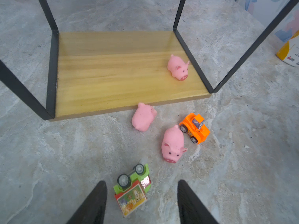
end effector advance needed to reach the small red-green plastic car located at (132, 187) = 4 cm
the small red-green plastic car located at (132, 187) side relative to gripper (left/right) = left
